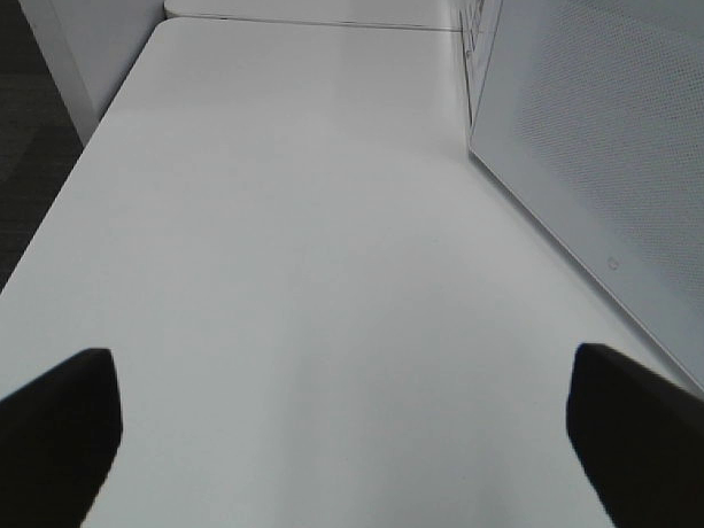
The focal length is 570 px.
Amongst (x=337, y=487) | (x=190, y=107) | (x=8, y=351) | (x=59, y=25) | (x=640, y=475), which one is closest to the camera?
(x=640, y=475)

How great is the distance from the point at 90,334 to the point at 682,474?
37.8 cm

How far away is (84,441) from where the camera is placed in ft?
0.35

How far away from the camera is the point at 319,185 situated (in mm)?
484

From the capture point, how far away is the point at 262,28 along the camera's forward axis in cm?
64.2

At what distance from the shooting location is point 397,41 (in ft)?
2.05

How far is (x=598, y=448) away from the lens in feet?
0.37

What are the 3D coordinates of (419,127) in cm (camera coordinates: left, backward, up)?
(-6.4, -53.3, 12.9)

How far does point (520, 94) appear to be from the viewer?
0.43 m

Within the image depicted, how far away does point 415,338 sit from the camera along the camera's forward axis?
39.0 cm

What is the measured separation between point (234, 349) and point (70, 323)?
11.7 cm

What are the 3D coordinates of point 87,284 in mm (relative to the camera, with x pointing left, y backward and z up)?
(193, -416, -14)

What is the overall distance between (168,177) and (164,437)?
23.5 centimetres

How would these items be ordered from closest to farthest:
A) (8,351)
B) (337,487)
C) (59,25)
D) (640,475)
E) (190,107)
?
(640,475)
(337,487)
(8,351)
(59,25)
(190,107)

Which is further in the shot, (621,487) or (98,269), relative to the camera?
(98,269)

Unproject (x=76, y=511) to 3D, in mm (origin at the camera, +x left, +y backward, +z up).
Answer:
(49, -104, -44)

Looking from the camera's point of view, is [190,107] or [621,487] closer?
[621,487]

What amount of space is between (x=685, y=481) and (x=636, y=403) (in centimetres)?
1.5

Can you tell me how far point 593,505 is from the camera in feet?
1.06

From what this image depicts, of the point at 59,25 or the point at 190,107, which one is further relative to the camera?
the point at 190,107

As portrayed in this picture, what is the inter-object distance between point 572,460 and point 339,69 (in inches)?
16.98

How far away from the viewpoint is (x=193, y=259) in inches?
16.98

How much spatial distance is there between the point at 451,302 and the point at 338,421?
120 mm
